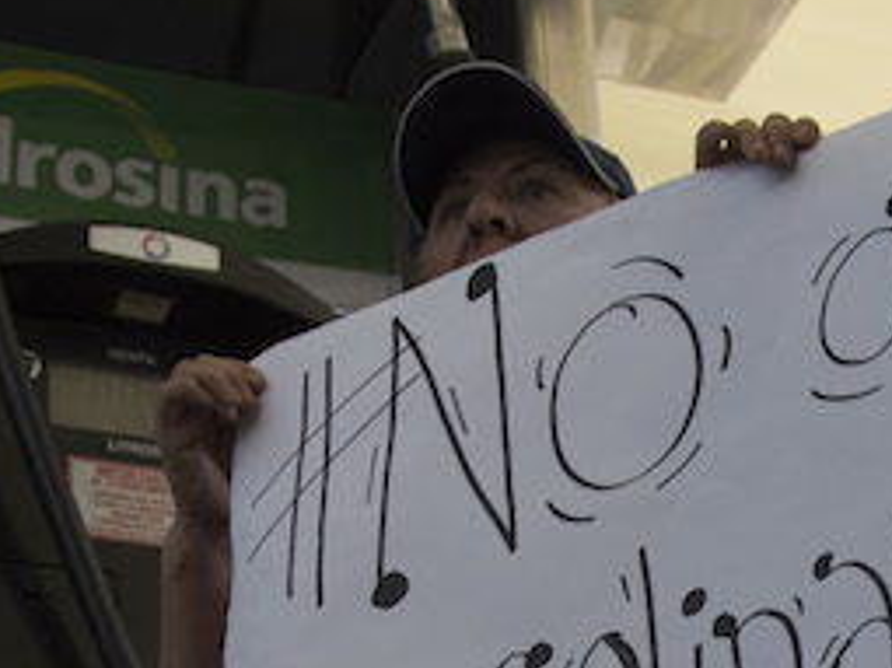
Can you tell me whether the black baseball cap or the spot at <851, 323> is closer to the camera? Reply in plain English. It looks like the spot at <851, 323> is nearer.
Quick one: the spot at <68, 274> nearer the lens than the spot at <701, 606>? no
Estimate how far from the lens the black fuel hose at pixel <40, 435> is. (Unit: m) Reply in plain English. The depth is 3.13 meters.
